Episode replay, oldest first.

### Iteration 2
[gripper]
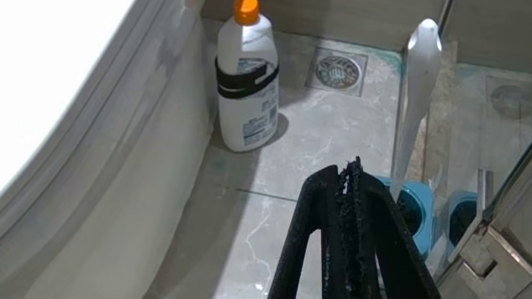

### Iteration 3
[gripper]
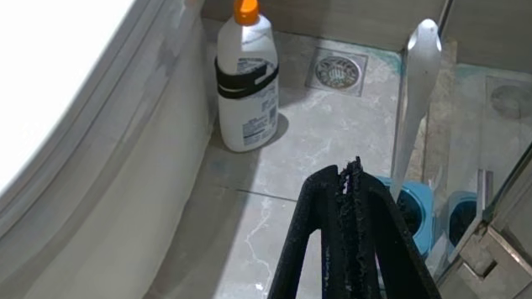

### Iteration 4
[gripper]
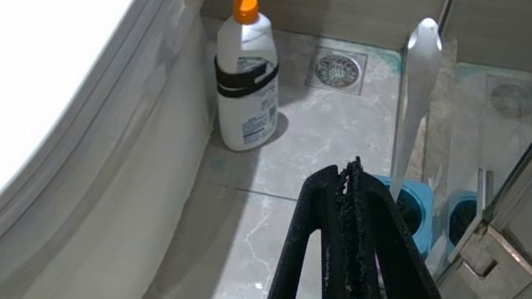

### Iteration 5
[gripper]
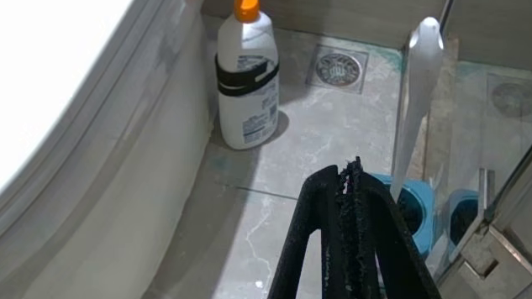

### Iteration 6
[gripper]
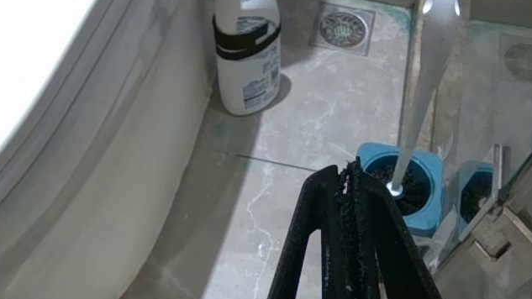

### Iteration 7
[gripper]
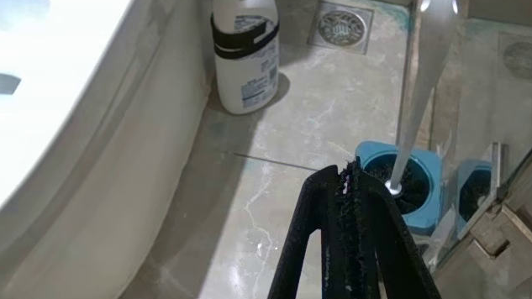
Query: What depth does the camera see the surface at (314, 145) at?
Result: approximately 0.798 m
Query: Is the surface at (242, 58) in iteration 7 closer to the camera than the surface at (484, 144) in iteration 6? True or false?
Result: false
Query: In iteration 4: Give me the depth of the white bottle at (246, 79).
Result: approximately 0.725 m
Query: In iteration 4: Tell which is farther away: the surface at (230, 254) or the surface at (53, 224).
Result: the surface at (230, 254)
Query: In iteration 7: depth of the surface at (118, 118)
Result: approximately 0.439 m
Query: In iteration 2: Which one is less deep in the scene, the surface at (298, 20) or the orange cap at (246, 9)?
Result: the orange cap at (246, 9)
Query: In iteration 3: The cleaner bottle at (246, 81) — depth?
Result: approximately 0.728 m
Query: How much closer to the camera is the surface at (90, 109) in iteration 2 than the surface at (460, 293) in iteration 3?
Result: 0.122 m
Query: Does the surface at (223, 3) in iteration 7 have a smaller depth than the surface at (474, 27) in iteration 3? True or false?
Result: true
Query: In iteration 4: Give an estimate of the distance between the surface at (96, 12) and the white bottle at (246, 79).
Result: approximately 0.327 m
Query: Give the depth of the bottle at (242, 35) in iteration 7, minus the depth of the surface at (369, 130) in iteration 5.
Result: -0.207 m
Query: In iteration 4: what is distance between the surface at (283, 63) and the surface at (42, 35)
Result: approximately 0.590 m
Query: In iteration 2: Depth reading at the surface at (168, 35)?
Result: approximately 0.487 m
